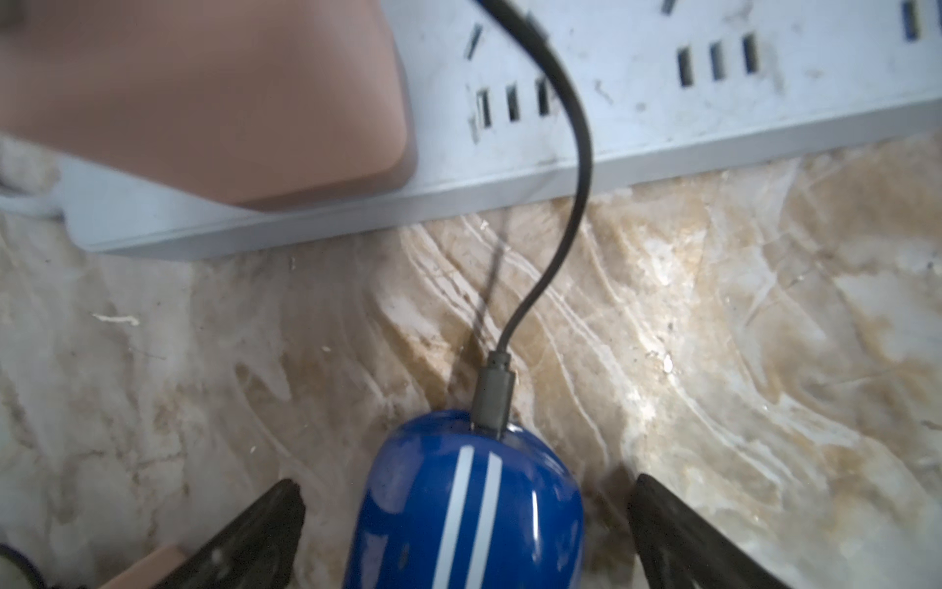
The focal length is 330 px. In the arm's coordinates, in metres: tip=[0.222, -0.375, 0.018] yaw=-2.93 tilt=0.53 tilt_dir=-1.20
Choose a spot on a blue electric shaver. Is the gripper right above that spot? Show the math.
Blue electric shaver: pixel (469, 509)
Going straight down, the gripper lands at: (465, 493)
Error right in the image ≈ 0.003 m
Error up in the image ≈ 0.010 m (as if seen from straight overhead; perspective puts the point's pixel below the landing spot)
Image right, in the arm's axes = (cos(yaw), sin(yaw)) = (cos(-2.93), sin(-2.93)) = (-0.978, -0.210)
Image up, in the arm's axes = (-sin(yaw), cos(yaw)) = (0.210, -0.978)
Move = error right * image right + error up * image up = 0.003 * (-0.978, -0.210) + 0.010 * (0.210, -0.978) = (-0.001, -0.010) m
Goal = tip + move = (0.222, -0.375) + (-0.001, -0.010) = (0.221, -0.385) m
Distance to move = sqrt((-0.001)^2 + (-0.010)^2) = 0.010 m
Lined up (within 0.02 m)? 0.010 < 0.02, so yes
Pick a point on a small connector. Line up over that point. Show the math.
Small connector: pixel (491, 398)
Going straight down, the gripper lands at: (465, 493)
Error right in the image ≈ 0.008 m
Error up in the image ≈ 0.029 m
Image right, in the arm's axes = (cos(yaw), sin(yaw)) = (cos(-2.93), sin(-2.93)) = (-0.978, -0.210)
Image up, in the arm's axes = (-sin(yaw), cos(yaw)) = (0.210, -0.978)
Move = error right * image right + error up * image up = 0.008 * (-0.978, -0.210) + 0.029 * (0.210, -0.978) = (-0.002, -0.030) m
Goal = tip + move = (0.222, -0.375) + (-0.002, -0.030) = (0.220, -0.405) m
Distance to move = sqrt((-0.002)^2 + (-0.030)^2) = 0.030 m
Lined up already (within 0.02 m)? 0.030 >= 0.02, so no
